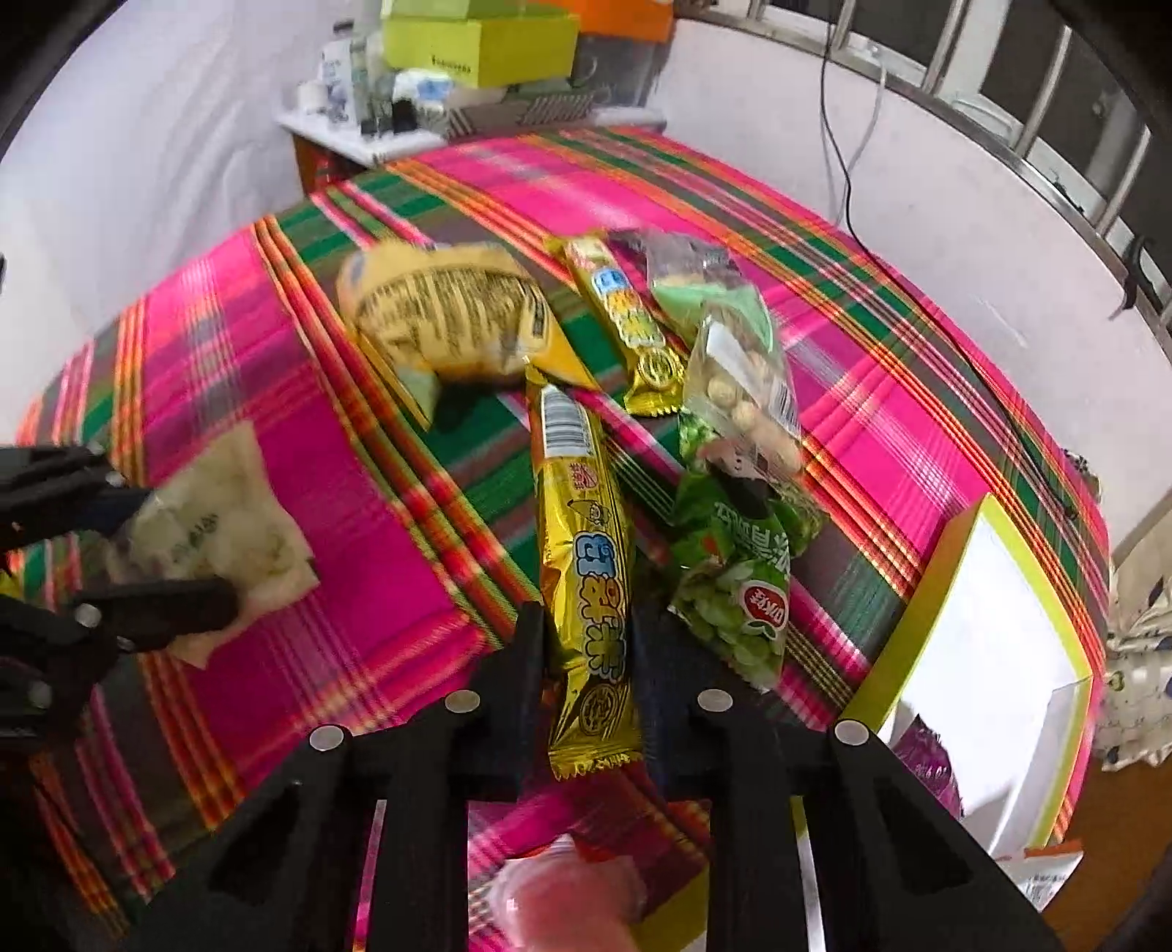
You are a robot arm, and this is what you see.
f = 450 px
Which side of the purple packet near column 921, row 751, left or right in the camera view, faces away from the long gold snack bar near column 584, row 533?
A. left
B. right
B.
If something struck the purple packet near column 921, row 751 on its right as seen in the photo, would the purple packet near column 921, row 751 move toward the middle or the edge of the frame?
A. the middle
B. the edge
A.
